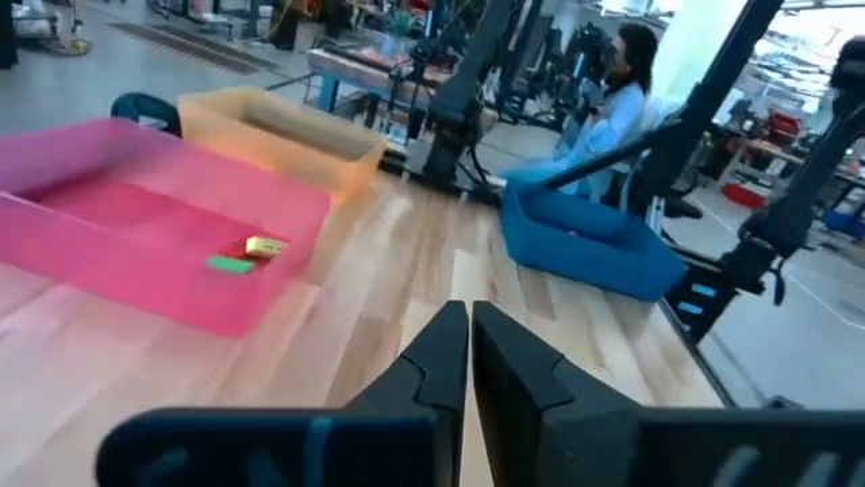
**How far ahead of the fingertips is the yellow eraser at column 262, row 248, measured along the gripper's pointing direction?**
321 millimetres.

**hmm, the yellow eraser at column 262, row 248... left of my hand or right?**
Left.

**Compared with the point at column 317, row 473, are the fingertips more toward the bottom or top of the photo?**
Top.

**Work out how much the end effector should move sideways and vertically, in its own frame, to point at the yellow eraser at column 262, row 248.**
187 millimetres left / 97 millimetres down.

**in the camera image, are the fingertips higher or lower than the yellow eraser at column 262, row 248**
Lower.

